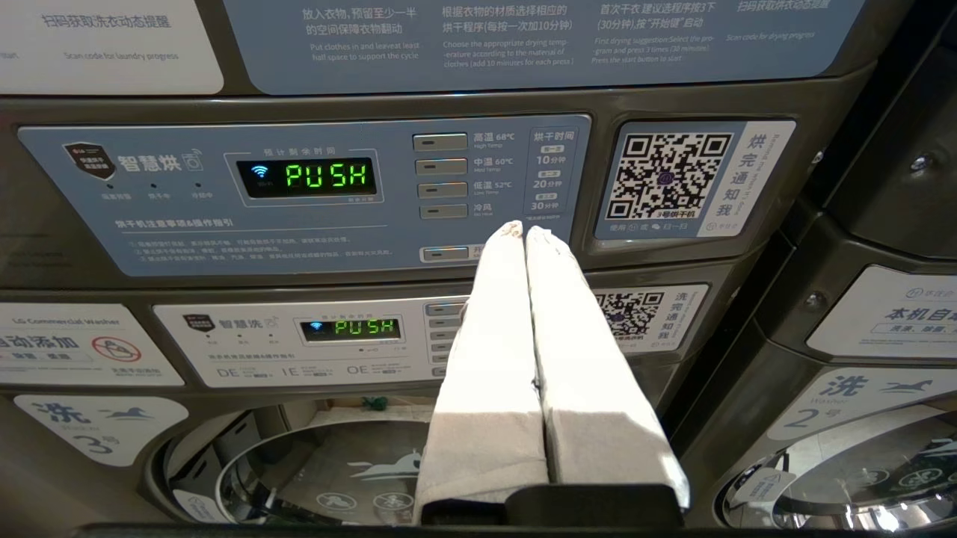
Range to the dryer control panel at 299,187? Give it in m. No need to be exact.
0.27 m
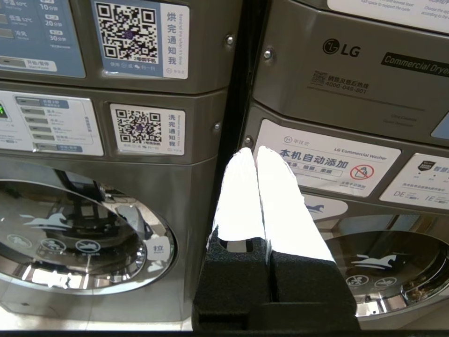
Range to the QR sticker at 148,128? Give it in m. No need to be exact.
0.44 m
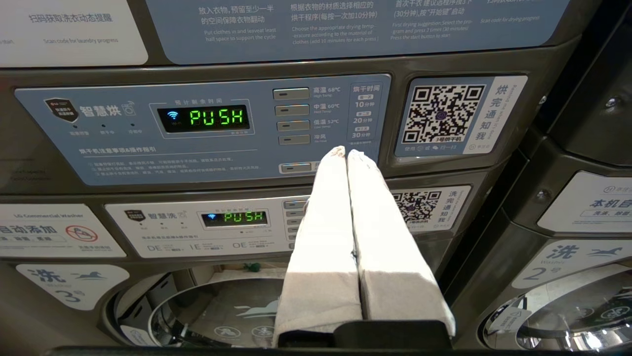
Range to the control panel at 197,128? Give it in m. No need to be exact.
0.27 m
